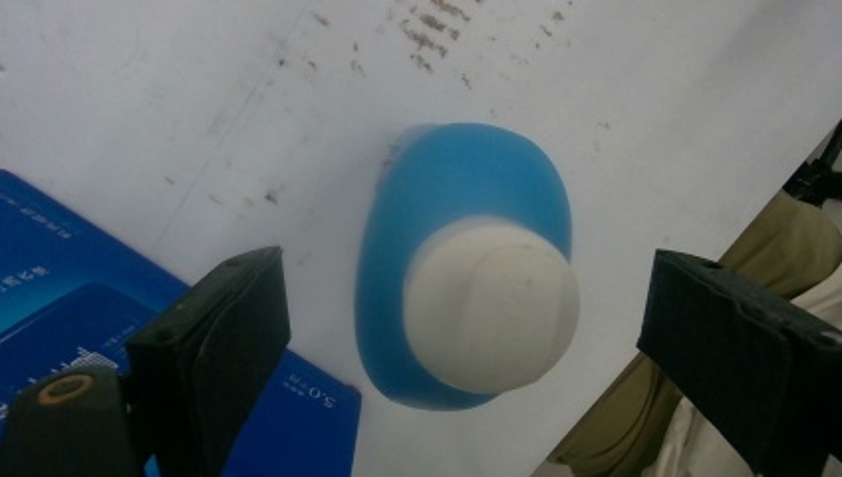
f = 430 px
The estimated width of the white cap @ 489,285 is 30 millimeters.
